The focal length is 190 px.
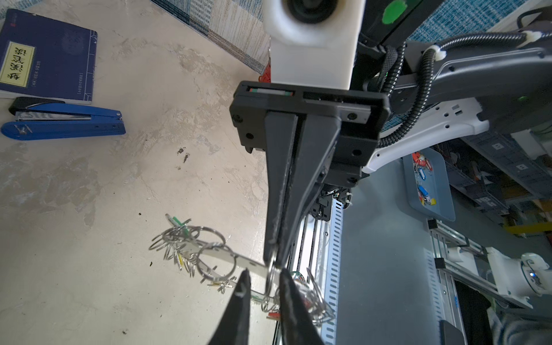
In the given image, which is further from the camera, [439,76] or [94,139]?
[94,139]

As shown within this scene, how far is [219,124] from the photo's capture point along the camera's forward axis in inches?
19.34

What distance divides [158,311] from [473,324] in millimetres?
927

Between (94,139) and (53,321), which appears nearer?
(53,321)

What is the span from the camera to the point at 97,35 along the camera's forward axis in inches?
17.44

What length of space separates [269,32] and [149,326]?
0.40 meters

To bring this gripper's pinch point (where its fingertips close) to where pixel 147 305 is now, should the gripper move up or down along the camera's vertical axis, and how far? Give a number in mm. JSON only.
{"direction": "down", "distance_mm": 154}

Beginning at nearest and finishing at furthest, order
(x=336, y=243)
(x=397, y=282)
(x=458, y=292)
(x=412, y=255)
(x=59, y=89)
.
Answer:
(x=59, y=89) < (x=336, y=243) < (x=397, y=282) < (x=412, y=255) < (x=458, y=292)

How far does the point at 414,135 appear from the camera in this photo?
1.136 ft

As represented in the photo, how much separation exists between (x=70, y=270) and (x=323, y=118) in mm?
402

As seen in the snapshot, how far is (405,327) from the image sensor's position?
1.592ft

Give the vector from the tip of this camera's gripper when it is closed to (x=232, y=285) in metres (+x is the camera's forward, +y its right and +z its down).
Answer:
(0.259, -0.058, 0.151)

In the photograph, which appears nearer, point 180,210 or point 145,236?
point 145,236

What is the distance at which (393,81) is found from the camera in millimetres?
177

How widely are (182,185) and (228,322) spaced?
0.37m

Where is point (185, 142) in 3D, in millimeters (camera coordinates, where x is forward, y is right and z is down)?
(436, -179, -51)

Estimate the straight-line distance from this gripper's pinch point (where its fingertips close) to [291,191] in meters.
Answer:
0.04

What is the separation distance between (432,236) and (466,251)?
0.567 ft

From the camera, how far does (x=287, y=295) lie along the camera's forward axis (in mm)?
76

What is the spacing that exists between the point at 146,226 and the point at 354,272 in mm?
484

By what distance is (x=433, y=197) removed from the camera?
2.402 feet

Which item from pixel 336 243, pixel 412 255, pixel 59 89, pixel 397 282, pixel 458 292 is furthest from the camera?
pixel 458 292

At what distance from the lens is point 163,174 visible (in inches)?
15.39

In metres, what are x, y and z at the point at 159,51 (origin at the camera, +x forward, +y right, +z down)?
(0.503, -0.273, -0.280)

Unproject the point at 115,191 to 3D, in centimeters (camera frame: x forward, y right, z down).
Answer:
(34.6, -26.6, 4.2)

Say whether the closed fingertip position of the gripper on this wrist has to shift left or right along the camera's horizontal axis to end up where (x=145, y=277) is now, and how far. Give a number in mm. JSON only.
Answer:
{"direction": "left", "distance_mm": 195}

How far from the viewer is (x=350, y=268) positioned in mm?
487
